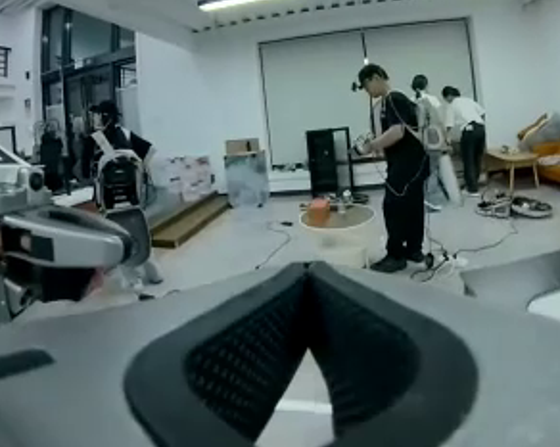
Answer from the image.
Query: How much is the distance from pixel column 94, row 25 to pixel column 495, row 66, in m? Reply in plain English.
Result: Pixel column 495, row 66 lies at a distance from pixel column 94, row 25 of about 8.04 metres.
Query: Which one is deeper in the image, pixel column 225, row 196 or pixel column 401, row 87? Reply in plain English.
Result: Seen from the camera, of pixel column 401, row 87 and pixel column 225, row 196 the further one is pixel column 225, row 196.
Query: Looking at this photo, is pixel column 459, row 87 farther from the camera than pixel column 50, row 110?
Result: Nope
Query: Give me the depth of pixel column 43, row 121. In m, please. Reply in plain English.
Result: Pixel column 43, row 121 lies at roughly 5.87 metres from the camera.
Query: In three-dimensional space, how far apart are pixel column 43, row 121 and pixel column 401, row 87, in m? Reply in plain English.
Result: The distance separating pixel column 43, row 121 and pixel column 401, row 87 is roughly 8.03 metres.
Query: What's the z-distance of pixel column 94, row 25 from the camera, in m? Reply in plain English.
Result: Pixel column 94, row 25 has a depth from the camera of 4.93 metres.
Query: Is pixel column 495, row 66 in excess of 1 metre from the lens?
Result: Yep
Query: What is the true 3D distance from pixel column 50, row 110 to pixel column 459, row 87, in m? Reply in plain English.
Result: The 3D distance between pixel column 50, row 110 and pixel column 459, row 87 comes to 8.88 metres.
